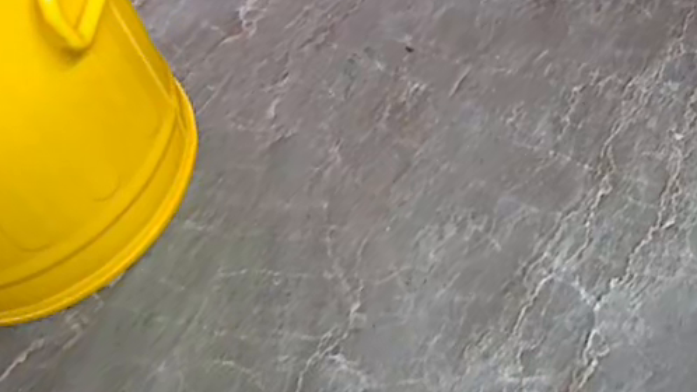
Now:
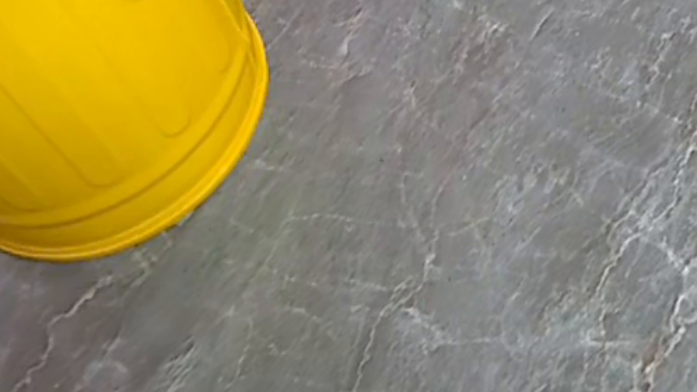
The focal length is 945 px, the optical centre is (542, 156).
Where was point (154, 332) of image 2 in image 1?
[86, 391]
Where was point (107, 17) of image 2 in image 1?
[35, 87]
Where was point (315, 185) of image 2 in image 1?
[244, 242]
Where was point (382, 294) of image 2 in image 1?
[309, 343]
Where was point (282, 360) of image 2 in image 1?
out of view
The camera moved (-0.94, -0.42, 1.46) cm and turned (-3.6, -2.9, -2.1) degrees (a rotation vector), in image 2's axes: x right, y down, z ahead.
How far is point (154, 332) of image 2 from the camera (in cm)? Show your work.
Same point in image 1: (86, 391)
Lens distortion: small, but non-square pixels can throw off triangulation
Estimated depth: about 23.3 cm
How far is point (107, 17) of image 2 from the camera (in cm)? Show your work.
Same point in image 1: (35, 87)
Lens distortion: small, but non-square pixels can throw off triangulation
Estimated depth: about 20.1 cm
